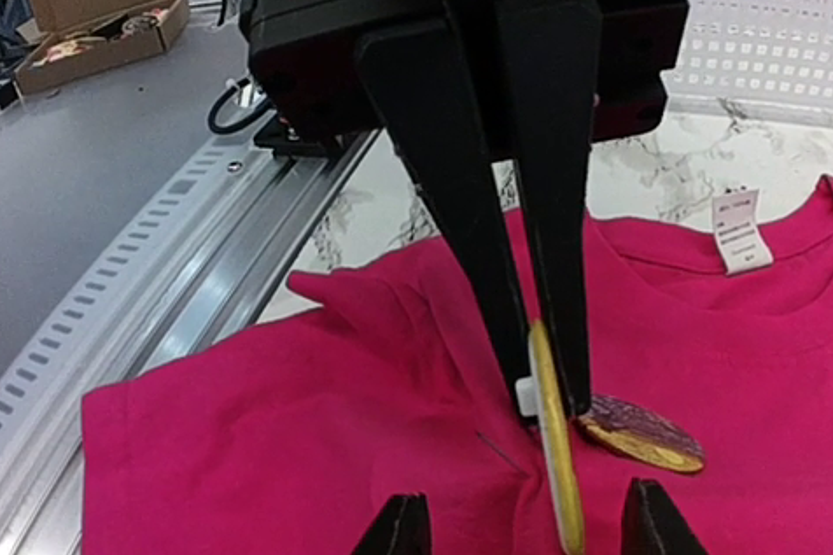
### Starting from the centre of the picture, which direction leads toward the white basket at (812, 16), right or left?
Right.

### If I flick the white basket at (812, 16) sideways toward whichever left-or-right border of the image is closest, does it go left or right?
Right.

